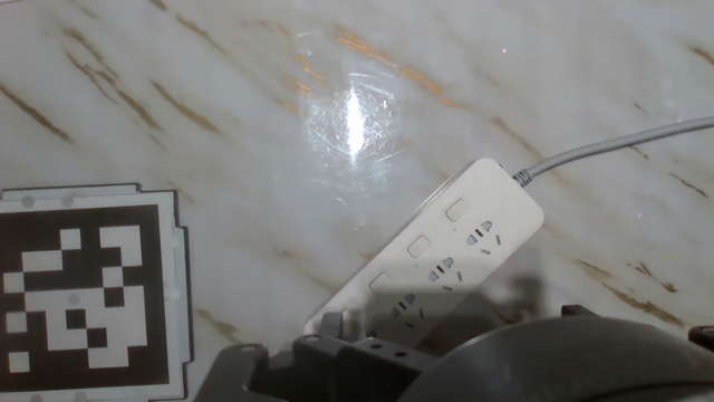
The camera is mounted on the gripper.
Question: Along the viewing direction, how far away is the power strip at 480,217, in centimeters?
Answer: The power strip at 480,217 sits about 40.4 centimeters away.

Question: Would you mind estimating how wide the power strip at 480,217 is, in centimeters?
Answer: It measures about 7.3 centimeters.

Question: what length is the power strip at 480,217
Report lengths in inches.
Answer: It's about 7.0 inches long.

